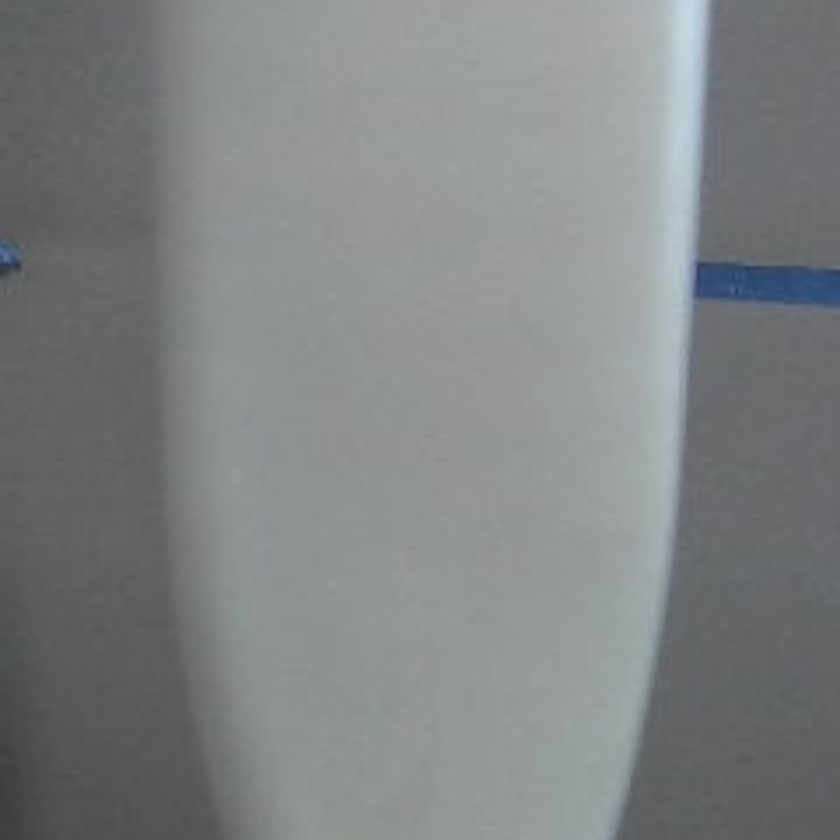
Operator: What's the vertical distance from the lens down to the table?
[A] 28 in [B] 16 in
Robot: B
